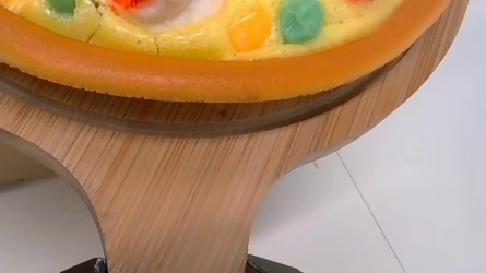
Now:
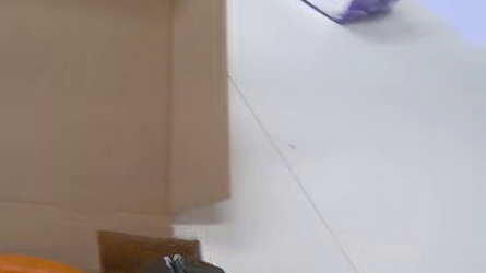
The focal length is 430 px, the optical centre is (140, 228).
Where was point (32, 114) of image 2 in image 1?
out of view
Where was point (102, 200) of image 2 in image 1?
out of view
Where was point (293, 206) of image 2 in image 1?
out of view
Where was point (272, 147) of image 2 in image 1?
out of view
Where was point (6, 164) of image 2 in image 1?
out of view
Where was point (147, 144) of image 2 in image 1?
out of view
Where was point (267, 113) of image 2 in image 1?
out of view
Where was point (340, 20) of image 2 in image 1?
out of view
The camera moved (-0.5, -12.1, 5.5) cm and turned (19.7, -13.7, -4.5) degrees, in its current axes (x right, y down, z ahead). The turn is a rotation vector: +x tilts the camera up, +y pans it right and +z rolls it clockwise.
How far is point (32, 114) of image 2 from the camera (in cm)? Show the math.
Match in image 1: out of view, so can't triangulate
Depth ≈ 27.8 cm
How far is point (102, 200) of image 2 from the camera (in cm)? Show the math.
Match in image 1: out of view, so can't triangulate
Depth ≈ 26.5 cm
